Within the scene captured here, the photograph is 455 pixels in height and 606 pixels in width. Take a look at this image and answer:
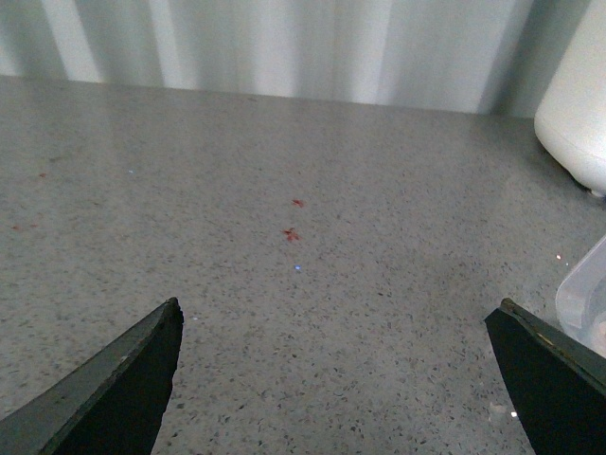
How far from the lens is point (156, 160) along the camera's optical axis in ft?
1.312

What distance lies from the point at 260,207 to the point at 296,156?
11.2 cm

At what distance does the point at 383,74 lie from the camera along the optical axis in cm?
54.2

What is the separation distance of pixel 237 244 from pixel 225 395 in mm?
125

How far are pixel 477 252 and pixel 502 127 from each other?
330mm

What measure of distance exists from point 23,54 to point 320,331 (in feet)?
2.093

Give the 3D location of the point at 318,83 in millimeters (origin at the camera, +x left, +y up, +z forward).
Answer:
(-24, 220, 556)

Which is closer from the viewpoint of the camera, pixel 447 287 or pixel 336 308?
pixel 336 308

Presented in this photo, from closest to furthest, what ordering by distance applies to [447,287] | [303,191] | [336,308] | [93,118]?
[336,308] < [447,287] < [303,191] < [93,118]

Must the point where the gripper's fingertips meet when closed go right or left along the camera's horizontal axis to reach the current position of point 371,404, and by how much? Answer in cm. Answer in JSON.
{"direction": "right", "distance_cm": 2.6}

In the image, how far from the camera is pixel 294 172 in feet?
1.283

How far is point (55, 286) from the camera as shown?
0.245 metres

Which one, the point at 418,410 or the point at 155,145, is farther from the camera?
the point at 155,145

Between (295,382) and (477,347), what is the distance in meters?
0.108

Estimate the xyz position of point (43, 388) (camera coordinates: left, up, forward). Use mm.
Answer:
(131, -78, 189)

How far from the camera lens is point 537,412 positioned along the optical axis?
8.3 centimetres

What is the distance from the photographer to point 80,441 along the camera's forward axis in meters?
0.060

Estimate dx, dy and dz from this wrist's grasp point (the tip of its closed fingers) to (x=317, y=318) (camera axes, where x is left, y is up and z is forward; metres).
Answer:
(0.000, -0.031, 0.130)

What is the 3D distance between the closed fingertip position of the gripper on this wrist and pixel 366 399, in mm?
110

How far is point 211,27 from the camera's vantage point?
52.4 centimetres

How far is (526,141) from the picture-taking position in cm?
49.2

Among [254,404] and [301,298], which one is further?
[301,298]

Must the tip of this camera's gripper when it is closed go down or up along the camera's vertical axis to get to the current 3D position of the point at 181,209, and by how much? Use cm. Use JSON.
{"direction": "up", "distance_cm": 4.2}

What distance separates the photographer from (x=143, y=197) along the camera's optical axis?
1.111 ft

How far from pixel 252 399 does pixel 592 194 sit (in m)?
0.386

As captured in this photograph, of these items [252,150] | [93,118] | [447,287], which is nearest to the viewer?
[447,287]

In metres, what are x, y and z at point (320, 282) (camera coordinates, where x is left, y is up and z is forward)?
(-0.012, -0.033, 0.258)
